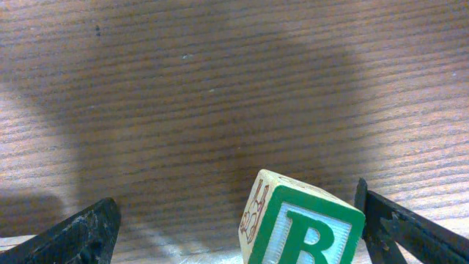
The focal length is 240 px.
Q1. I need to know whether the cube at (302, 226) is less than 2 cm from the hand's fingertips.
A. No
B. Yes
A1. A.

